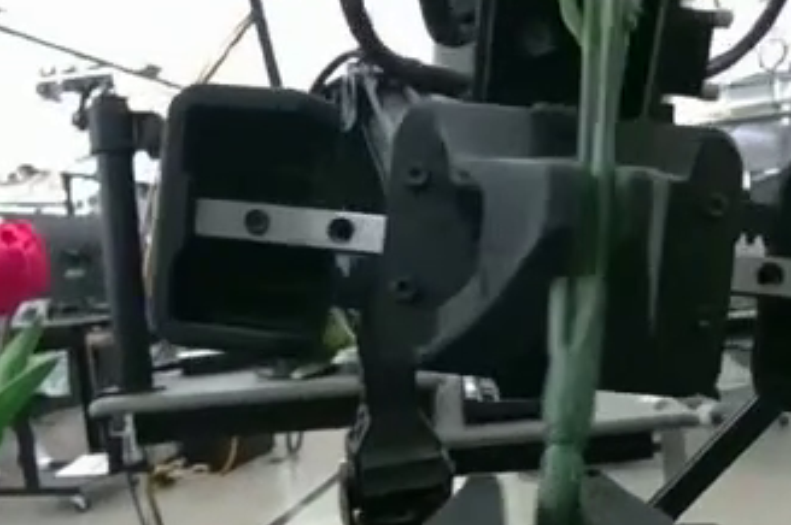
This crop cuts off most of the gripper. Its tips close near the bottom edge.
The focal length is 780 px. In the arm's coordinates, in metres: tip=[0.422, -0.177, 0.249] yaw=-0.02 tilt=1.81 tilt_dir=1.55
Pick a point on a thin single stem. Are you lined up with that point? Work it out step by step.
Thin single stem: at (563, 451)
Going straight down, the gripper lands at: (539, 506)
Gap right in the image ≈ 0.002 m
Gap up in the image ≈ -0.007 m (measured in the arm's xy plane; from this camera angle, the point appears above the landing spot)
Image right, in the arm's axes = (cos(yaw), sin(yaw)) = (cos(-0.02), sin(-0.02)) = (1.000, -0.020)
Image up, in the arm's axes = (-sin(yaw), cos(yaw)) = (0.020, 1.000)
Move = gap right · image right + gap up · image up = 0.002 · (1.000, -0.020) + (-0.007) · (0.020, 1.000) = (0.002, -0.007) m
Target = tip + move = (0.422, -0.177) + (0.002, -0.007) = (0.424, -0.184) m
Length of the move = √(0.002² + (-0.007)²) = 0.007 m
Lined up (within 0.02 m)? 0.007 < 0.02, so yes
